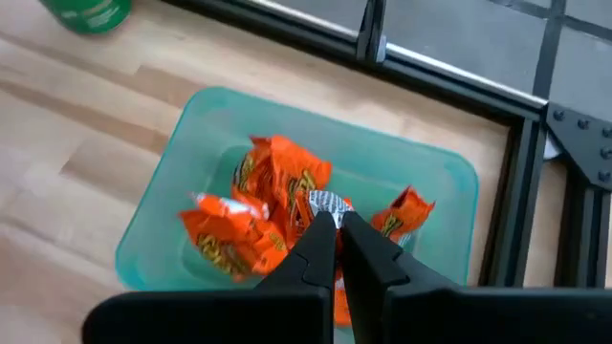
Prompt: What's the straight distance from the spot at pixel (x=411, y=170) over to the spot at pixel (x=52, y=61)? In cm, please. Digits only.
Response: 32.3

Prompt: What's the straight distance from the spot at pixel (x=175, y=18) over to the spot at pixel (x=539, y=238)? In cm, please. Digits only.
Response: 37.4

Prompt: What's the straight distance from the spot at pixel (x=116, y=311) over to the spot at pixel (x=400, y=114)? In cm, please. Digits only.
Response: 26.8

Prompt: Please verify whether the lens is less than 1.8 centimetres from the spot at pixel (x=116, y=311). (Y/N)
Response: N

